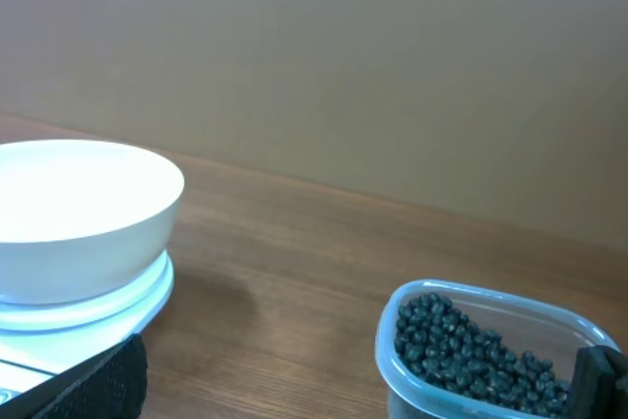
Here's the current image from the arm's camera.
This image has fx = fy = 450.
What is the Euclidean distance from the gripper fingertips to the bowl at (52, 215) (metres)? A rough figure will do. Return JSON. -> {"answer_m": 0.38}
